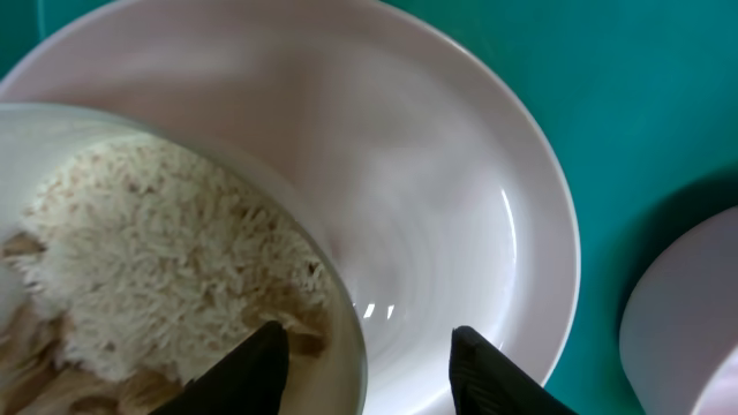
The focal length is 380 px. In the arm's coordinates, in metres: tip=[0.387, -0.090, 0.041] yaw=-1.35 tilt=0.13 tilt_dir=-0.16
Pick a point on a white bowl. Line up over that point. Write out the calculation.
White bowl: pixel (324, 84)
Going straight down, the gripper lands at: (362, 272)
Offset right in the picture: about -0.012 m
Offset up in the picture: about 0.062 m
Picture right, in the arm's axes = (cos(yaw), sin(yaw)) = (cos(-1.35), sin(-1.35)) = (0.219, -0.976)
Picture up, in the arm's axes = (-sin(yaw), cos(yaw)) = (0.976, 0.219)
Move = offset right * picture right + offset up * picture up = -0.012 * (0.219, -0.976) + 0.062 * (0.976, 0.219) = (0.058, 0.025) m
Goal = tip + move = (0.387, -0.090) + (0.058, 0.025) = (0.445, -0.065) m
Distance to move = sqrt(0.058^2 + 0.025^2) = 0.063 m
Lined up before moving (within 0.02 m)? 0.063 >= 0.02, so no
